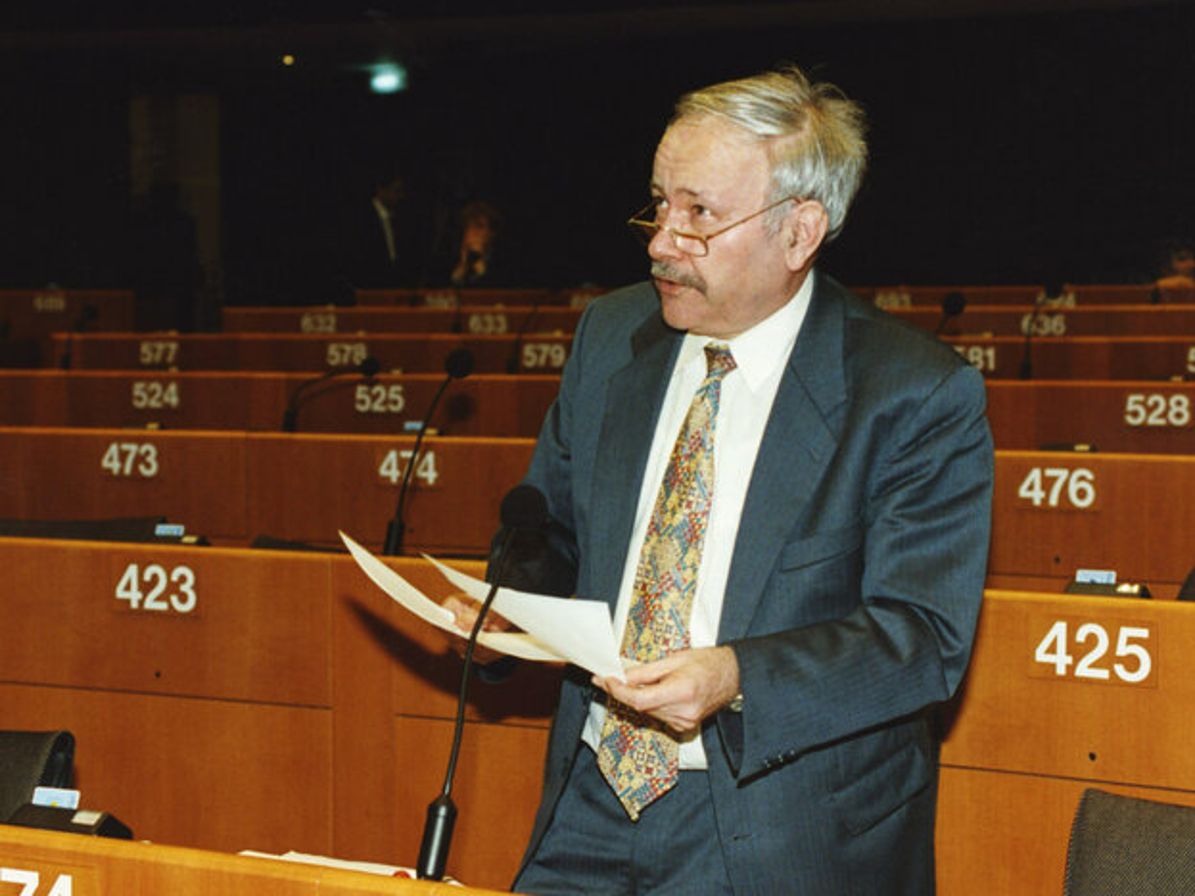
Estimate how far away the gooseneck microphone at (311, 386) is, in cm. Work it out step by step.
Edge pixels: (280, 424), (379, 360)
Actual size parallel to the image plane: about 42.5 cm
Size in the image = sqrt((379 - 280)^2 + (424 - 360)^2) = 118 px
Focal length: about 1510 px
Distance = focal length * actual size / size in the image = 1510 * 42.5 / 118 = 543.9 cm
